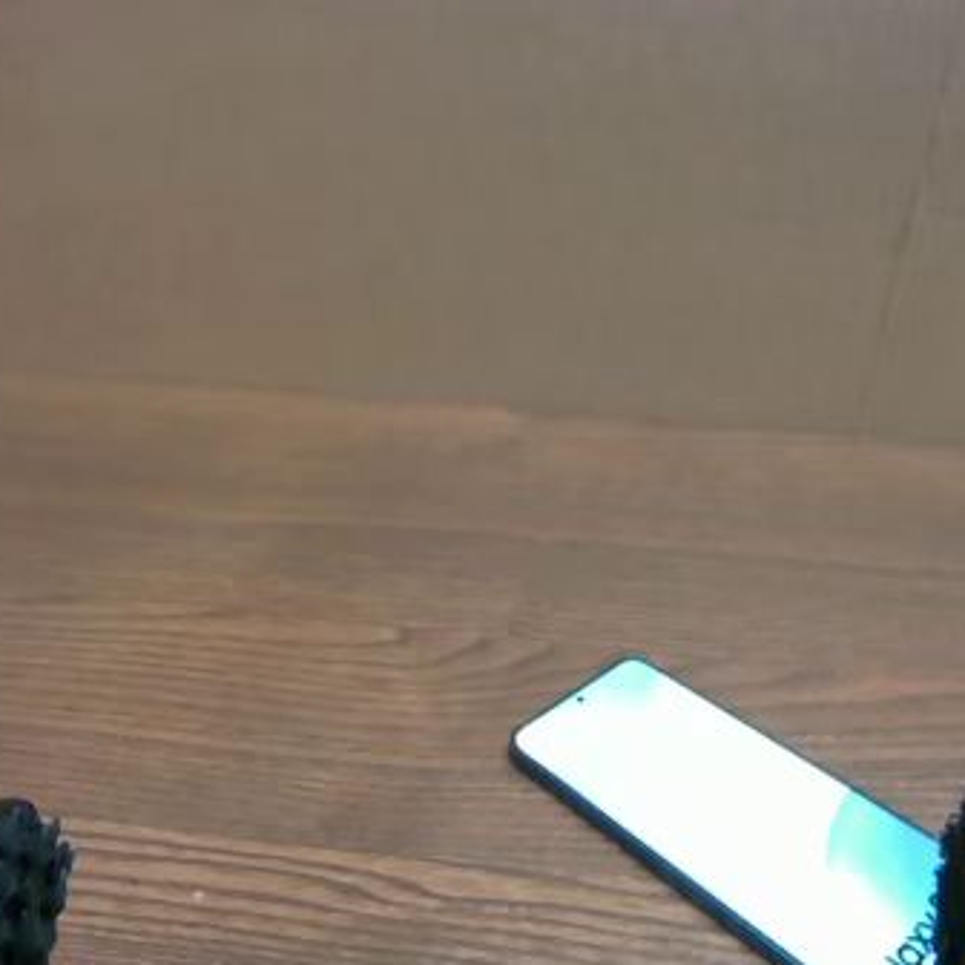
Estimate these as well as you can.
Is the separation between the phone and the tool tip below 10 cm? (Y/N)

N

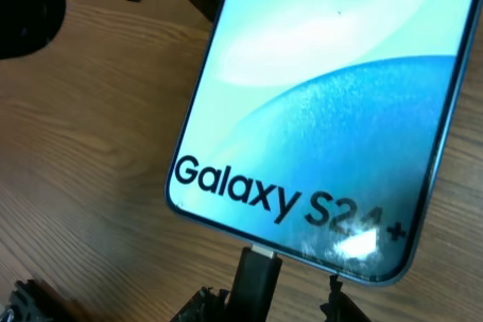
Is the separation between the phone at (314, 133) and the tool tip below 10 cm? (Y/N)

Y

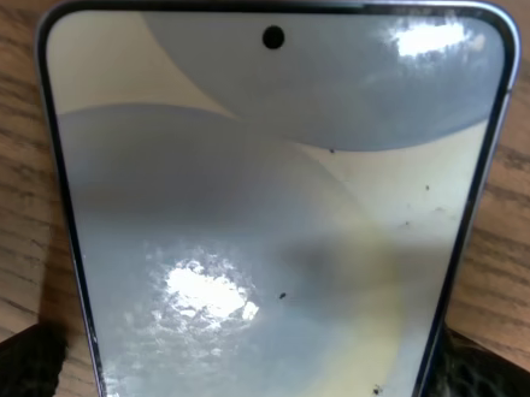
Is the separation between the phone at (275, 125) and the tool tip below 3 cm? (Y/N)

N

